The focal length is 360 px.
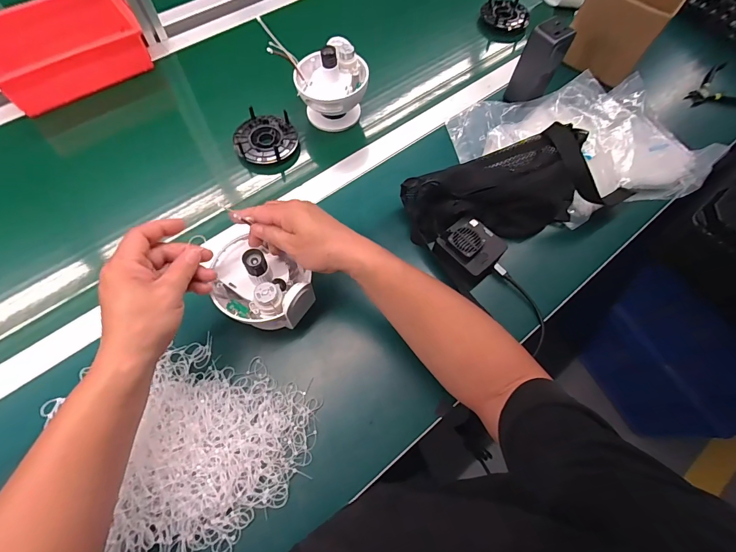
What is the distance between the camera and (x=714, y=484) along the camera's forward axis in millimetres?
1131

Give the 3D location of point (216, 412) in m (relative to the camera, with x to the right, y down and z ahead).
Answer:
(-0.173, 0.155, 0.412)

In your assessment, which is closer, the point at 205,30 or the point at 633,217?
the point at 633,217

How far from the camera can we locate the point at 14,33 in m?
0.61

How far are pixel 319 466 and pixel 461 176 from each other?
1.320 ft

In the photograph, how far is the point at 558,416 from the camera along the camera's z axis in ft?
1.02

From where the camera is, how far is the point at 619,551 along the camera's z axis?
198 millimetres

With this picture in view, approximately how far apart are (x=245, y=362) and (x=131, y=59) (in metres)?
0.57

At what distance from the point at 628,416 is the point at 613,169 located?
91.2cm

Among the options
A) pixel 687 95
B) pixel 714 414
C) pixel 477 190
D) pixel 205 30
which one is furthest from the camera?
pixel 714 414

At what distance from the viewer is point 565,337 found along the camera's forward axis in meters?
1.16

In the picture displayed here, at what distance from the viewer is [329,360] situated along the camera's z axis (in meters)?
0.46

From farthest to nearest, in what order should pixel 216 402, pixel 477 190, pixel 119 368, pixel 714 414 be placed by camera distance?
pixel 714 414, pixel 477 190, pixel 216 402, pixel 119 368

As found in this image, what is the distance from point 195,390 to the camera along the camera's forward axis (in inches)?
16.51

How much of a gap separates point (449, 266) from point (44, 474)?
1.485 ft

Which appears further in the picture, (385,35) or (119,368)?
(385,35)

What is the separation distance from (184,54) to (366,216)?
1.739 ft

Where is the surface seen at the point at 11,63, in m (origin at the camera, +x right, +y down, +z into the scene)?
(-0.608, -0.363, 0.617)

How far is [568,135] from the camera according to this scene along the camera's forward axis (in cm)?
48.6

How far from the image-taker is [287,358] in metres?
0.46

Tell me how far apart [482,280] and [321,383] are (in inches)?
10.06

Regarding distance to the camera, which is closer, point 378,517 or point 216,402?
point 378,517

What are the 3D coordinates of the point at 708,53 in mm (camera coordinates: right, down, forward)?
(583, -381, 621)
